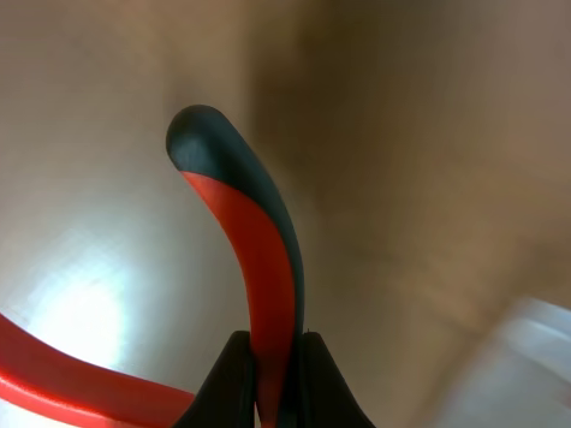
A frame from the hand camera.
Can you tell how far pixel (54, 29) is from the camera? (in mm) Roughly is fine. 197 mm
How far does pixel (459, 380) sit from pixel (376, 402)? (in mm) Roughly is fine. 65 mm
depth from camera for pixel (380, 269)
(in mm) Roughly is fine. 258 mm
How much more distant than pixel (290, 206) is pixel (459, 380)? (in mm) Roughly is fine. 47 mm
